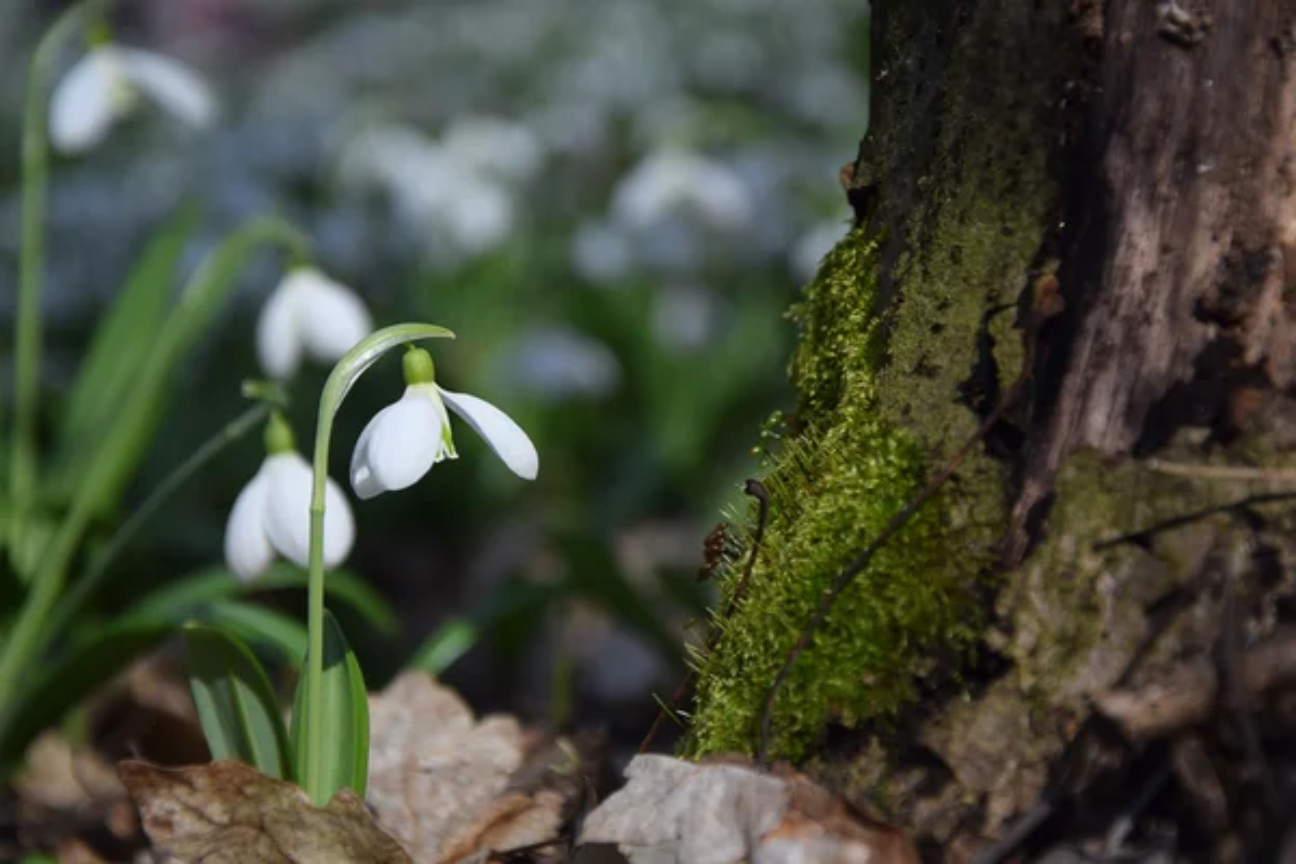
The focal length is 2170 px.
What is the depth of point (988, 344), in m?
0.428
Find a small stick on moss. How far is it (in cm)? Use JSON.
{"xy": [1029, 338], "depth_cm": 42.2}
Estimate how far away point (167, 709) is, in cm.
63.8
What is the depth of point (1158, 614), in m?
0.403
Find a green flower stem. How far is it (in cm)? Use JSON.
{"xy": [316, 567], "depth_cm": 44.0}
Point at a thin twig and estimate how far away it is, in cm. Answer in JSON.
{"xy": [724, 614], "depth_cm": 46.0}
